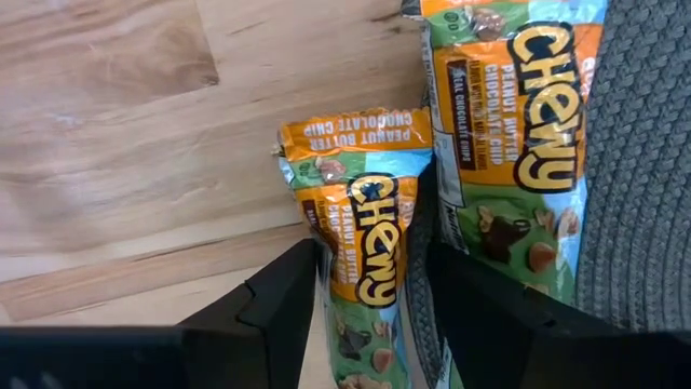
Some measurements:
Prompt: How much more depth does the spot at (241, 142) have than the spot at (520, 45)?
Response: 3.4 cm.

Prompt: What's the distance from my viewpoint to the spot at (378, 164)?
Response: 8.6 cm.

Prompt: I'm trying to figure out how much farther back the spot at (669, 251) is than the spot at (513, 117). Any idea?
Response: 3.9 cm.

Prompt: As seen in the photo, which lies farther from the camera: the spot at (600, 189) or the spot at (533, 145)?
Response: The spot at (600, 189).

